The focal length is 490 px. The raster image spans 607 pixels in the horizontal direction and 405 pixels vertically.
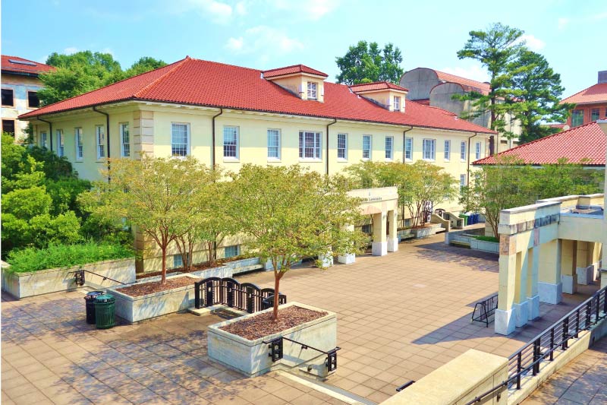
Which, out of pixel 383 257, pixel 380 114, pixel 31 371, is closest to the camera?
pixel 31 371

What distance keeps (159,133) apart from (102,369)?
12.7 meters

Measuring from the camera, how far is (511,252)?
16.2 meters

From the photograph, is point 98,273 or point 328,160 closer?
point 98,273

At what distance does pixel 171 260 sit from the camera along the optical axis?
23.2 metres

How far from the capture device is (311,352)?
13180mm

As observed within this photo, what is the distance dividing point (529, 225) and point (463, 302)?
15.0 feet

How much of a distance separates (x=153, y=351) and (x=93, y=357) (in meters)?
1.51

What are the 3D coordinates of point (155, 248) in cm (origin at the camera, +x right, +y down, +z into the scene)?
(-678, 208, 2223)

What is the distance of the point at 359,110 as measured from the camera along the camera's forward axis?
112ft

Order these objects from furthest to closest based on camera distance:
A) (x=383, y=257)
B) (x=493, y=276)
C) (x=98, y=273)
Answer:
(x=383, y=257), (x=493, y=276), (x=98, y=273)

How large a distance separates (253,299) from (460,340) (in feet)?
22.5

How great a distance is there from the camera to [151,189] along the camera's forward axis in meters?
17.0

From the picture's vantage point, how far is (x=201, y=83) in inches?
1022

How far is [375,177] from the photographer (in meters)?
32.7

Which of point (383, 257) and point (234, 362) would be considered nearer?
point (234, 362)

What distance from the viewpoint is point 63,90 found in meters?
39.8

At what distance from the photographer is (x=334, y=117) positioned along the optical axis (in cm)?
2986

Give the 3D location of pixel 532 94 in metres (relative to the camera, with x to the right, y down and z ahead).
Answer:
(25.20, -11.87, 53.56)

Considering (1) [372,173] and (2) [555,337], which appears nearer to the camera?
(2) [555,337]

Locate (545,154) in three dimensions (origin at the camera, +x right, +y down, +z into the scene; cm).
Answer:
(1512, -298, 3033)

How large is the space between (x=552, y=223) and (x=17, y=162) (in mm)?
26276

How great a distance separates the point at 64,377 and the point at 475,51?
48019 mm
